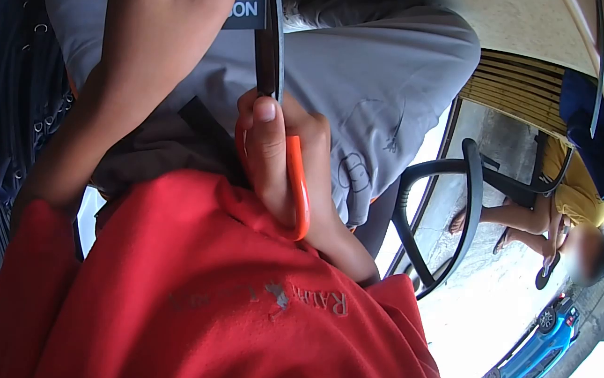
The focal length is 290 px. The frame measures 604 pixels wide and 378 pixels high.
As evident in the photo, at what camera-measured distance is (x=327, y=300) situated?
0.790 ft

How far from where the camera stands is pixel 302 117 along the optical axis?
0.627 ft

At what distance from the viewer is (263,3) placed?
0.127 m

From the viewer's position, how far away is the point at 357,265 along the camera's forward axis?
32.0 cm

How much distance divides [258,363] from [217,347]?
3.3 centimetres

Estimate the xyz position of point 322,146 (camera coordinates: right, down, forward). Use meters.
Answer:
(0.015, -0.030, 0.201)

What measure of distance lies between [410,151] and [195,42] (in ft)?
1.046

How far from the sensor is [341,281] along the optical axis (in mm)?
265

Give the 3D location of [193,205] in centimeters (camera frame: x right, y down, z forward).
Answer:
(-8.9, 1.4, 22.6)

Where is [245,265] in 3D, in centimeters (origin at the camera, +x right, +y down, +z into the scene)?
(-4.6, 6.4, 23.2)

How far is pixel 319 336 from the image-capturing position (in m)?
0.200

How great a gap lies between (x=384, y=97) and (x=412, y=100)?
1.63 inches

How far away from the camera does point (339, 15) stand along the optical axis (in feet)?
1.777

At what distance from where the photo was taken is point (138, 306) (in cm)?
14.3

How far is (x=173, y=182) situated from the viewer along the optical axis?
0.206 meters
